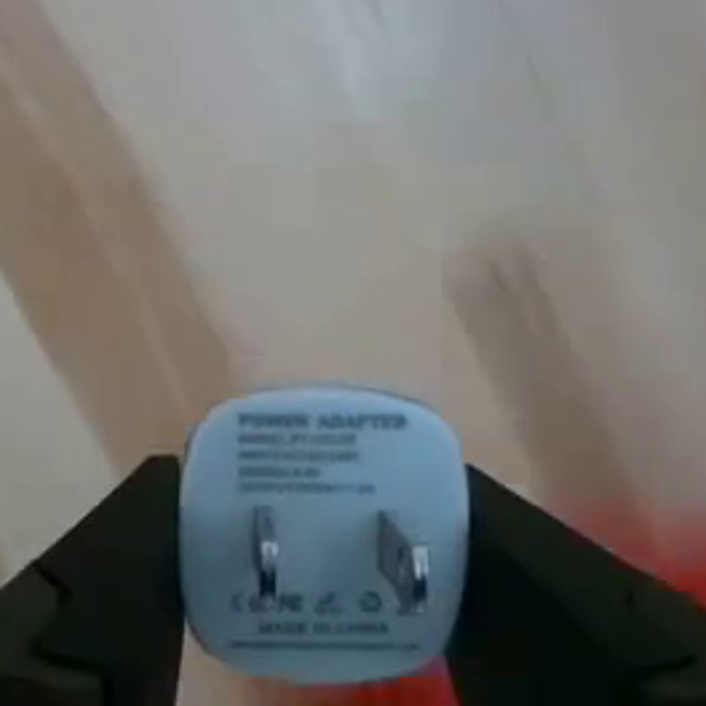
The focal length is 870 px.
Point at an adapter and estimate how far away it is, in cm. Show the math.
Position in the image: (324, 501)
Edges: (323, 386), (323, 683)
Size in pixels = 683 - 386 = 297 px
Actual size ≈ 3.0 cm
Depth = focal length × actual size / size in pixels = 870 × 3.0 / 297 = 8.8 cm
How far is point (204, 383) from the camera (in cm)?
20.4
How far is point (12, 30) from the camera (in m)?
0.193
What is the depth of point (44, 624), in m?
0.065
